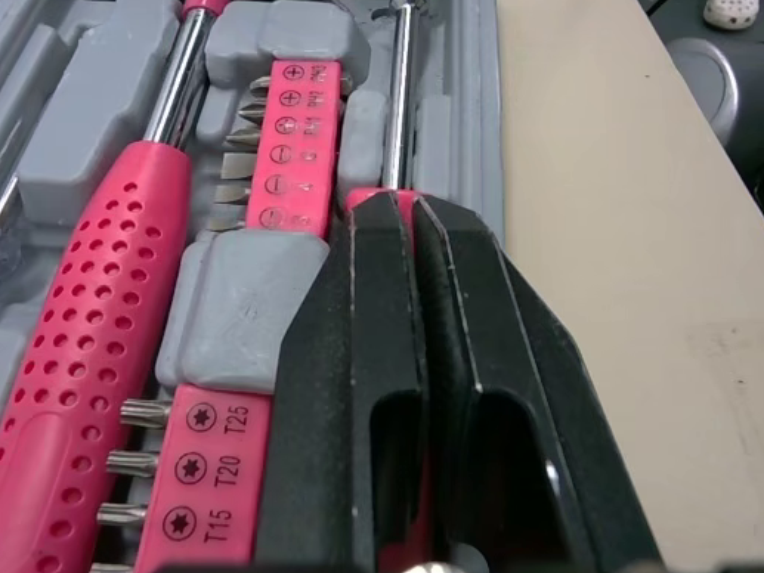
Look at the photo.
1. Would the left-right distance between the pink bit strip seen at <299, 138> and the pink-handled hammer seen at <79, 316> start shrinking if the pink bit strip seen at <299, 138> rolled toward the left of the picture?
yes
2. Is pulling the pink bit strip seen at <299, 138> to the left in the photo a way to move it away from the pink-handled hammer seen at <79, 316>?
no
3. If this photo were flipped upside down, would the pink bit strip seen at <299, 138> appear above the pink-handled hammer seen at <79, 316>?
no
